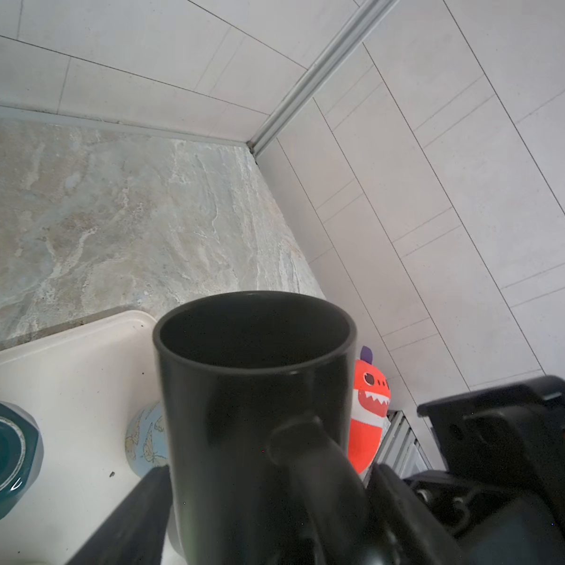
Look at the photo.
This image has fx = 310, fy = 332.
The tray located at (78, 377) lies to the gripper's left.
Projected onto the approach axis, the distance from the fingertips to the tray located at (78, 377) comes to 21cm.
